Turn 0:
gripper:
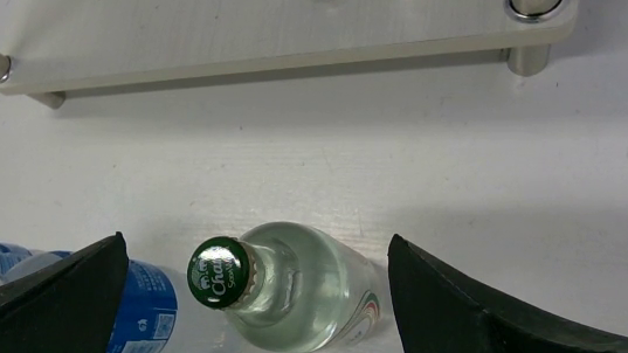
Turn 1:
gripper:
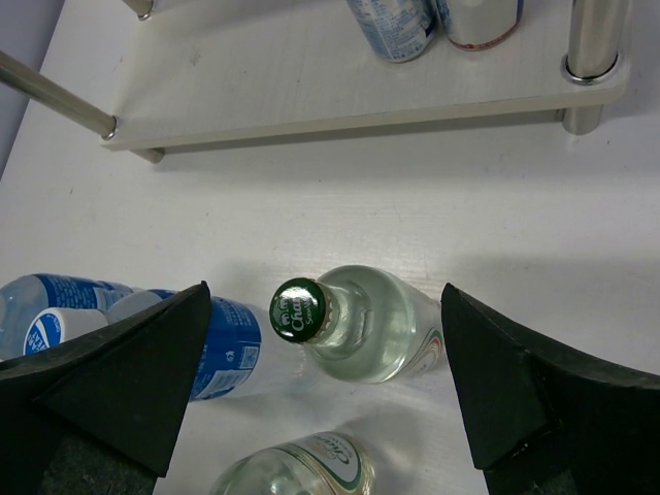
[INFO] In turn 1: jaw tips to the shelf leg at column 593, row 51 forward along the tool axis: 13.9 cm.
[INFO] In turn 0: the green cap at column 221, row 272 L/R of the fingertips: Left.
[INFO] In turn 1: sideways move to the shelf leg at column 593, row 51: Right by 14.2 cm.
